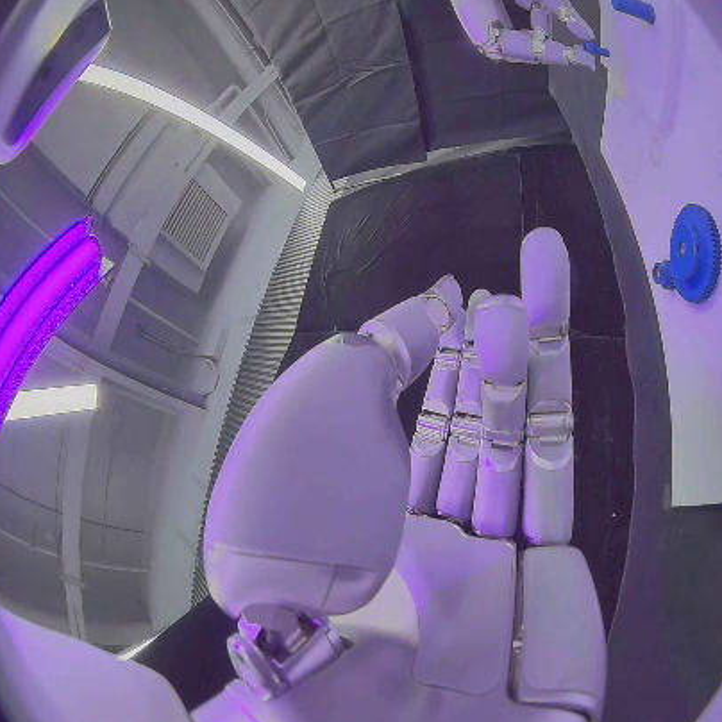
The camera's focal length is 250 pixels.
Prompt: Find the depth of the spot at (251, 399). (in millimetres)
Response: 1113 mm

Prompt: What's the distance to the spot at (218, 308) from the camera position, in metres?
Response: 1.550 m

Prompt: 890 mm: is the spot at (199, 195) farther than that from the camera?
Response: yep

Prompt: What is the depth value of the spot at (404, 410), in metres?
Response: 0.701 m

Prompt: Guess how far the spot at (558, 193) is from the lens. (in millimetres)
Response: 639 mm

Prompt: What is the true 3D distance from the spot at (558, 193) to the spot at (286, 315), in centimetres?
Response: 125.6 cm

